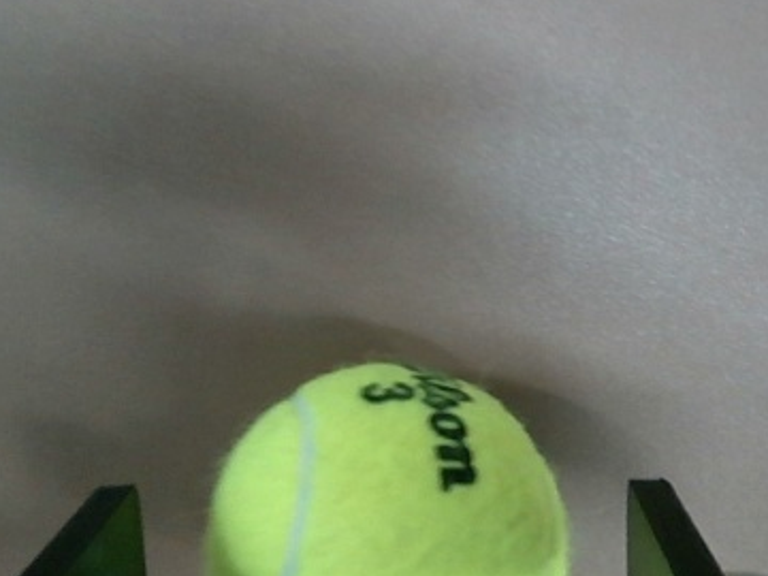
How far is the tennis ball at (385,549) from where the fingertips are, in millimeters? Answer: about 29 mm
